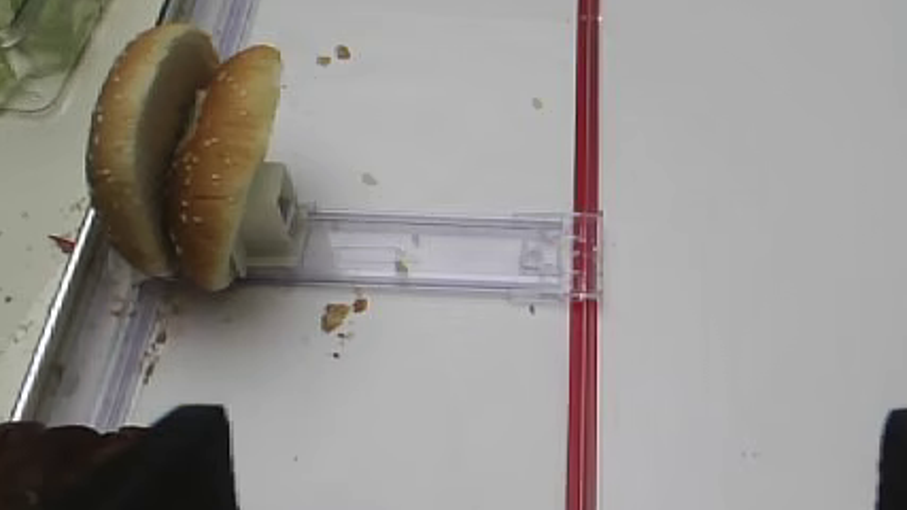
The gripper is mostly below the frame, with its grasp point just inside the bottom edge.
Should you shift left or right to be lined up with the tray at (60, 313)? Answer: Left, as far as I can tell.
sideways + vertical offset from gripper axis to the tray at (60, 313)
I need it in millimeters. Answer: Go 175 millimeters left and 99 millimeters down.
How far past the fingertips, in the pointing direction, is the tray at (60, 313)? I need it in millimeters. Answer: I'd say 233 millimeters.
